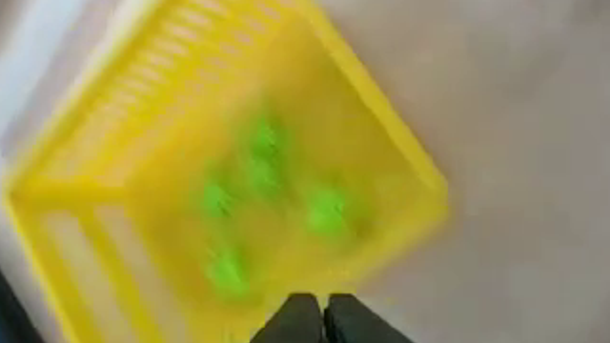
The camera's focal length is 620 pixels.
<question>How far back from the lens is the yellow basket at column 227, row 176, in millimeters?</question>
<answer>253</answer>
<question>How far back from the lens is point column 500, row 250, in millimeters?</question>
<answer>204</answer>
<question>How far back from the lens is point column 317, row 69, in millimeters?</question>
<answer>231</answer>
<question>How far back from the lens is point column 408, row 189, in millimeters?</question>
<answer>216</answer>
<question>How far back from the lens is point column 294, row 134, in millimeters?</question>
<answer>237</answer>
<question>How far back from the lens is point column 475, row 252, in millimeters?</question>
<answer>208</answer>
